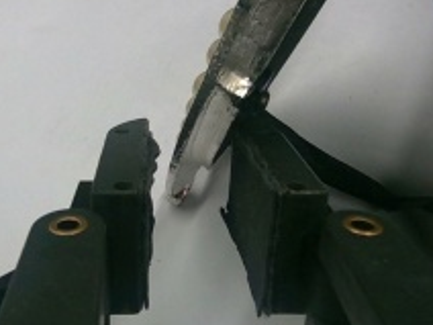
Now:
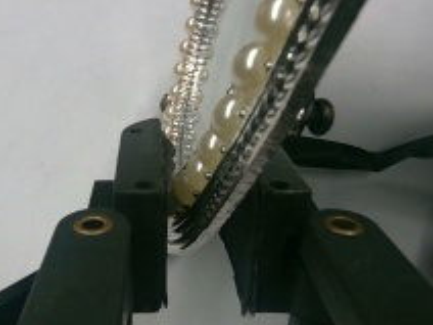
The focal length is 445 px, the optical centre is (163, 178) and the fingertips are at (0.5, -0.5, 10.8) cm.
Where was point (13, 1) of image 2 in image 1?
[61, 1]
